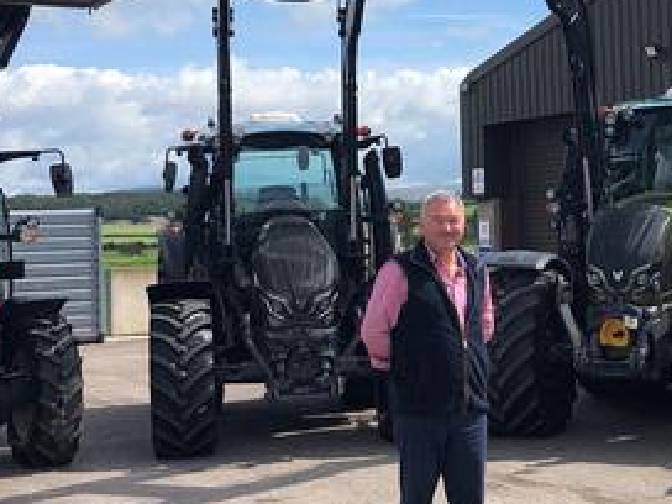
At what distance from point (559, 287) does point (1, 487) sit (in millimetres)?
4076

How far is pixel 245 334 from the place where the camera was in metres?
9.57

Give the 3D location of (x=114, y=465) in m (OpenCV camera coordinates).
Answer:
(-1.53, 1.50, 9.27)

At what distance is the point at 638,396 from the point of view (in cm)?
1139

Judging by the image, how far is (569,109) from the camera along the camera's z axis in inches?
708

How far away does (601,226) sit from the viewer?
9.20 metres

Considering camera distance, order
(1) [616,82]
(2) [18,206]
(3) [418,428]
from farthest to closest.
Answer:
1. (2) [18,206]
2. (1) [616,82]
3. (3) [418,428]

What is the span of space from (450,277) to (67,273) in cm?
1690

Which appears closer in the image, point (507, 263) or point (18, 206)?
point (507, 263)

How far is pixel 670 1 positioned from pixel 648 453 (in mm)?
9412

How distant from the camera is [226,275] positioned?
10.0m

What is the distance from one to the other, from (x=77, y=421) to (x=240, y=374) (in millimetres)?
1155

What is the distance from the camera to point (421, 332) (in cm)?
502

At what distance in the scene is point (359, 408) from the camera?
36.3 feet

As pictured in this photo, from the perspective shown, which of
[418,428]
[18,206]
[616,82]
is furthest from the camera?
[18,206]

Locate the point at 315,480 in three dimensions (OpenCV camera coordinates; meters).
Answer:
(-0.12, 1.47, 8.37)

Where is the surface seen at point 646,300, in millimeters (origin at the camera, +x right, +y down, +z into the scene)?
(2199, 348, 8854)

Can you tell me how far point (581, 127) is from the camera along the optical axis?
33.4ft

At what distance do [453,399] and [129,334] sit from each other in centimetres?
1827

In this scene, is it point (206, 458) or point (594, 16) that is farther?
point (594, 16)

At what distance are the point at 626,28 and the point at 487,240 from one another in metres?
4.10

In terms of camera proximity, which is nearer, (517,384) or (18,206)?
(517,384)

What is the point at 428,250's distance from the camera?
5191 millimetres
